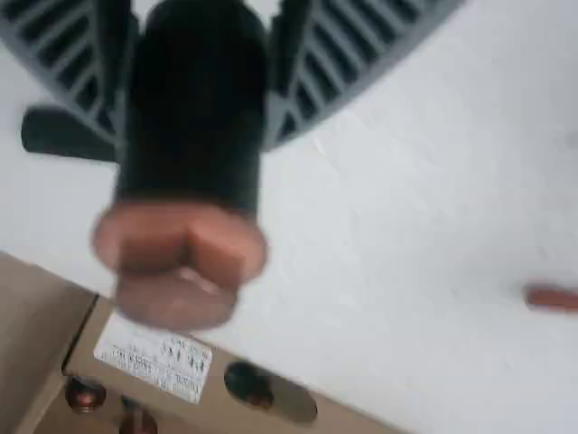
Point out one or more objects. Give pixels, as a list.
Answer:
- bolt [180, 263]
- cardboard box [41, 344]

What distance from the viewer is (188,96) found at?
0.074 metres

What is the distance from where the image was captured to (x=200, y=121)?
0.073 metres

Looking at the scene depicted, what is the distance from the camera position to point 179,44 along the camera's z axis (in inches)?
3.08
